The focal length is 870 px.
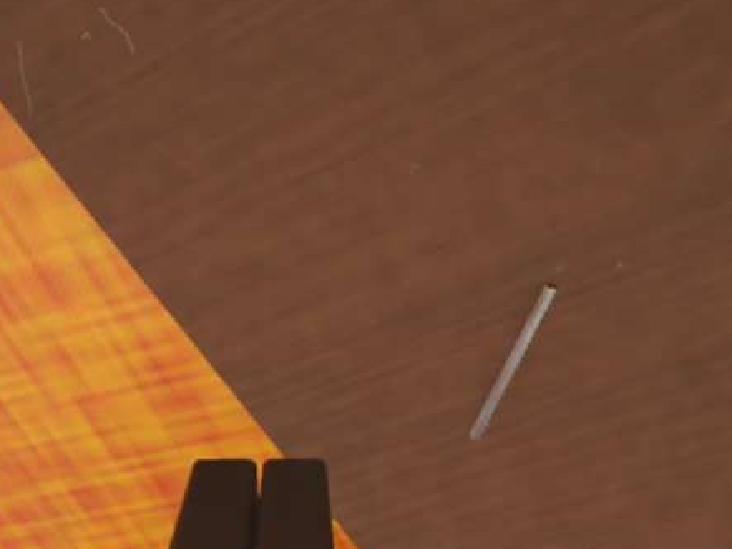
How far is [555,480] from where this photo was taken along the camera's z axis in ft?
0.87

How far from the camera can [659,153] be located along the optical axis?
0.20 meters

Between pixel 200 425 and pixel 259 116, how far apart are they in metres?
0.11

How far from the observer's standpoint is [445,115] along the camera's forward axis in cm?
20.1

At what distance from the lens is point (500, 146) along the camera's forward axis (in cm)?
20.4

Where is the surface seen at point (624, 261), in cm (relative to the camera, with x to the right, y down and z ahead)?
(6.5, -0.3, 22.0)

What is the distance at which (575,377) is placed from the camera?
0.24 metres

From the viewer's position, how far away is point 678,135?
20.0 cm

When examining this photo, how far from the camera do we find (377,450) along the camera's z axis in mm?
264

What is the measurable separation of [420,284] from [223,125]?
0.07 m

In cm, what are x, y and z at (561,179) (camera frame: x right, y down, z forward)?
(4.7, -2.3, 20.8)

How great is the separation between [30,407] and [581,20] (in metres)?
0.19

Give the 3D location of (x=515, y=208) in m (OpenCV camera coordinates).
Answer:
(0.036, -0.016, 0.214)

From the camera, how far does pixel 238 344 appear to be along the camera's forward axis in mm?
244

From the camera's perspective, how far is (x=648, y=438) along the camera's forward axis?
254 mm
